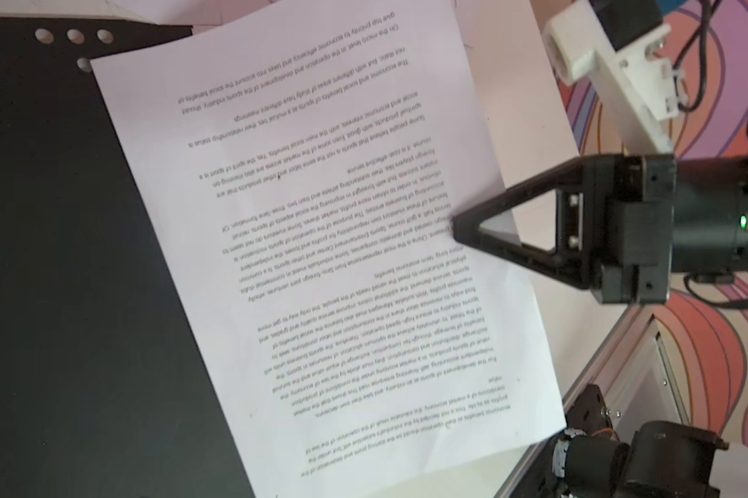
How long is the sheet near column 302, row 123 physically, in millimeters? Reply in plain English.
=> It comes to about 298 mm.
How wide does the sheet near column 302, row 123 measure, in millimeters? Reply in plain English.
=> Probably around 208 mm.
